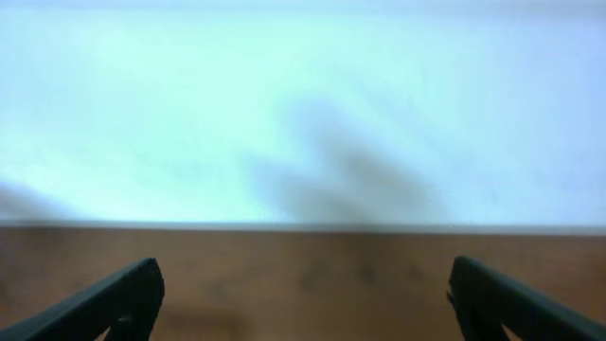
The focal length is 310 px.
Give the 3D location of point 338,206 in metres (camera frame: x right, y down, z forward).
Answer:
(0.061, 0.059, 0.489)

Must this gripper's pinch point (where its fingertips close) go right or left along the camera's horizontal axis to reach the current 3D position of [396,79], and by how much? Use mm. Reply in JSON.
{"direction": "right", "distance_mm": 111}

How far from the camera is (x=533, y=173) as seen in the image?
45.1cm

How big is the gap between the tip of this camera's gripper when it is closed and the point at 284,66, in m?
0.292

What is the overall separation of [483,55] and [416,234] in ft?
0.986

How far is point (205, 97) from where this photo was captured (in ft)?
1.202

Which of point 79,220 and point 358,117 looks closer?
point 358,117

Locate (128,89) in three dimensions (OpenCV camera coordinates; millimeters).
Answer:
(-202, -93, 359)

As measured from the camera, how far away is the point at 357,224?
0.519 m

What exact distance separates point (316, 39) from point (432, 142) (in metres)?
0.208

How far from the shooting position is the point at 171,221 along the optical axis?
1.684ft

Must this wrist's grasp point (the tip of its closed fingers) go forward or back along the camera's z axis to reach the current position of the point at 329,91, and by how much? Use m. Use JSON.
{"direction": "forward", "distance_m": 0.269}

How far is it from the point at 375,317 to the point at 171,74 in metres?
0.413

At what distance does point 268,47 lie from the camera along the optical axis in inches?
13.03

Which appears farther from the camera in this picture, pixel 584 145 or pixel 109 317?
pixel 584 145

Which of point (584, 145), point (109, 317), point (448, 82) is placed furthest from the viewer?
point (584, 145)

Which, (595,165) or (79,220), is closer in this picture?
(595,165)

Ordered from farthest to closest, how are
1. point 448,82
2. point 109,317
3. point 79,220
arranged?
point 79,220, point 448,82, point 109,317

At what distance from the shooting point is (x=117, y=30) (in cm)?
31.7

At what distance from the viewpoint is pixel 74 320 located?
6.1 centimetres

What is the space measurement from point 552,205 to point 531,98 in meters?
0.231

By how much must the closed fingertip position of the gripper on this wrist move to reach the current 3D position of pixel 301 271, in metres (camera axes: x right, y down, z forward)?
(0.002, 0.123, 0.380)

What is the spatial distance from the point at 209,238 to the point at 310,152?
231 mm

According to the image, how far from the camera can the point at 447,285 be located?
1.519ft

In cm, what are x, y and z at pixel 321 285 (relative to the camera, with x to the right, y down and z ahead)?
(3.2, 17.5, 46.0)

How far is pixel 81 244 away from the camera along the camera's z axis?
49.8 cm

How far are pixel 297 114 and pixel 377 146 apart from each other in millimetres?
118
